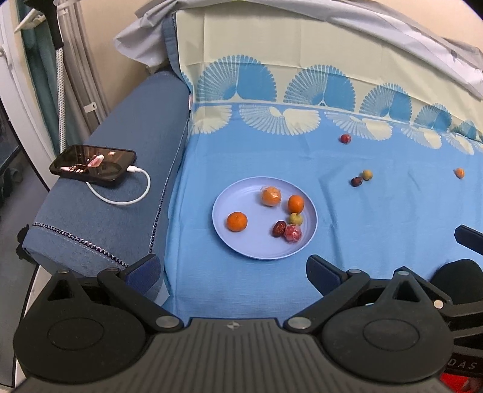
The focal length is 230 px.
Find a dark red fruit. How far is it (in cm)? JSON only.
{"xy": [344, 138], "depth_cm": 59.0}
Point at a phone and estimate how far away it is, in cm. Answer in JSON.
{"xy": [93, 164], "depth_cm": 30.1}
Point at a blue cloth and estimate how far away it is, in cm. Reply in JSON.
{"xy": [403, 216], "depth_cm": 41.4}
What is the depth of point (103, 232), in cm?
25.8
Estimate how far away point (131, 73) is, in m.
0.807
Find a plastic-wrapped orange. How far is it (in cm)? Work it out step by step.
Location: (270, 194)
Edges: (261, 196), (281, 196)
Size in pixels = 281 - 261 = 20 px
Actual size: about 3.9 cm
Distance = focal length * actual size / size in pixels = 230 * 3.9 / 20 = 44.9 cm
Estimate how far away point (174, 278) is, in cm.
34.0
